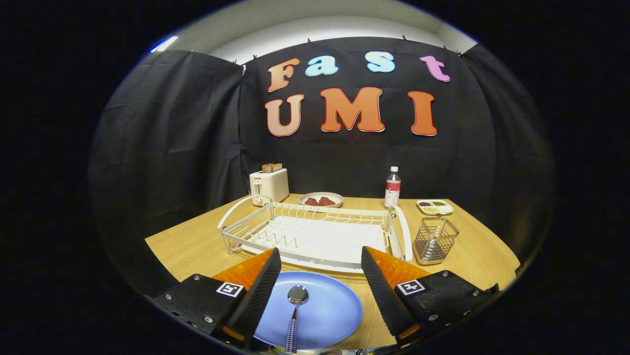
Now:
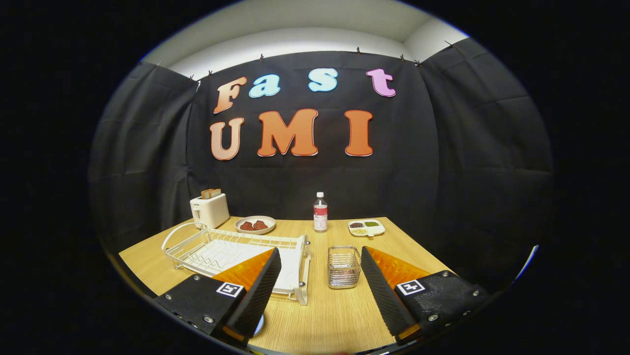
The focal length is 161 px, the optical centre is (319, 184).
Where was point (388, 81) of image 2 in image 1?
[440, 67]
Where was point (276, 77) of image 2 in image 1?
[332, 57]
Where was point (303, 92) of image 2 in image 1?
[363, 72]
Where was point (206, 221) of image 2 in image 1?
[269, 195]
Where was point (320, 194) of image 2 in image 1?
[394, 168]
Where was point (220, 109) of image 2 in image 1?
[275, 87]
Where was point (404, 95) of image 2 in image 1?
[457, 81]
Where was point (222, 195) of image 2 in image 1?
[284, 170]
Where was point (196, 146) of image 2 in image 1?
[249, 124]
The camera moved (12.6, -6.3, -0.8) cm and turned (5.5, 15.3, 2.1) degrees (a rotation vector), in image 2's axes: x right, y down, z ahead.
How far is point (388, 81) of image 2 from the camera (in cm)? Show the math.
In image 1: (440, 67)
Lens distortion: too large to triangulate
Depth ≈ 75.5 cm
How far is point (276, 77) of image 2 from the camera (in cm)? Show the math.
In image 1: (332, 57)
Lens distortion: too large to triangulate
Depth ≈ 81.3 cm
